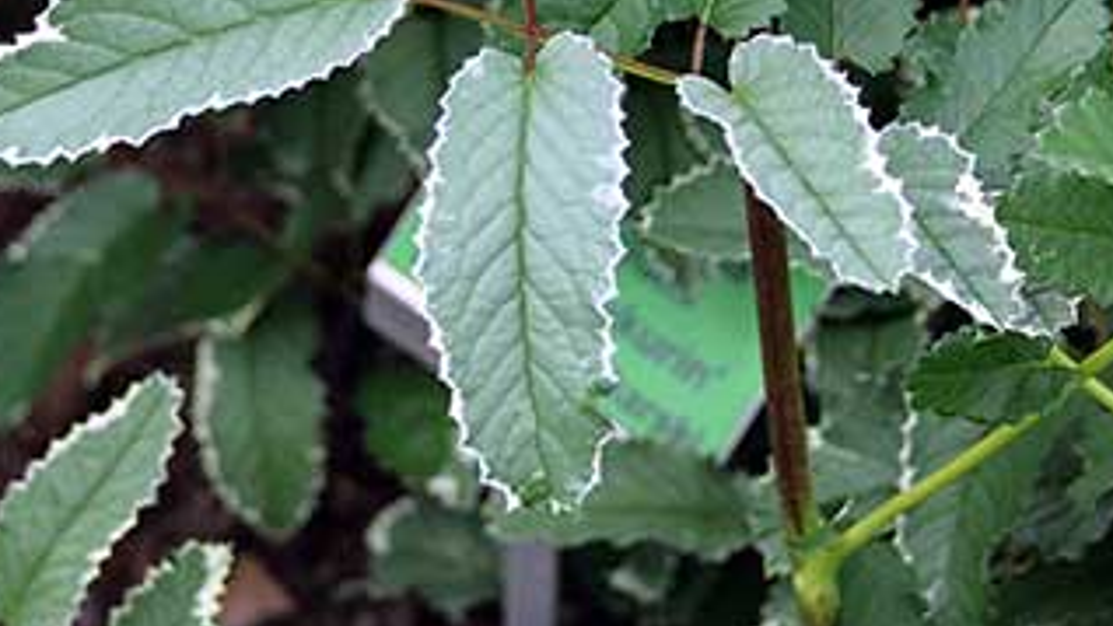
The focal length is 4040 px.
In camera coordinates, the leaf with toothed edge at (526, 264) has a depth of 0.593 m.
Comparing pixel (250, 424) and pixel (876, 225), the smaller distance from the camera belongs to pixel (876, 225).
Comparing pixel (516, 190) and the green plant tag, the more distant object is the green plant tag.
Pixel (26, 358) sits 0.878 m from the camera.
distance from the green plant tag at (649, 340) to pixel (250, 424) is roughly 0.133 m
